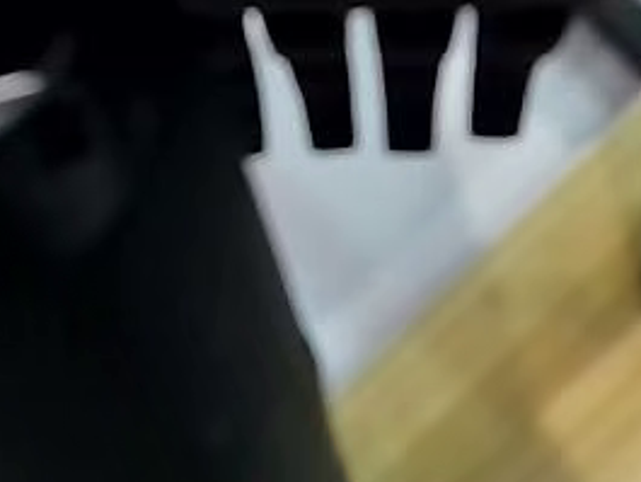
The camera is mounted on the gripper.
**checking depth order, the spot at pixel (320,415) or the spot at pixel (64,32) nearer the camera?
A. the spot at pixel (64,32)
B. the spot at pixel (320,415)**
A

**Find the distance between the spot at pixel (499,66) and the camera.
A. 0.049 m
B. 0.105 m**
B

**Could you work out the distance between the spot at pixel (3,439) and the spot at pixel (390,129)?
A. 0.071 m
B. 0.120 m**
A

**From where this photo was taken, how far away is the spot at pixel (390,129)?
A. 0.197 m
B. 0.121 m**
B

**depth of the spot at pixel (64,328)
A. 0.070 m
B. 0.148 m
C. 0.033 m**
A

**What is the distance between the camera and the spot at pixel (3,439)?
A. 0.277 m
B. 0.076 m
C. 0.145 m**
B

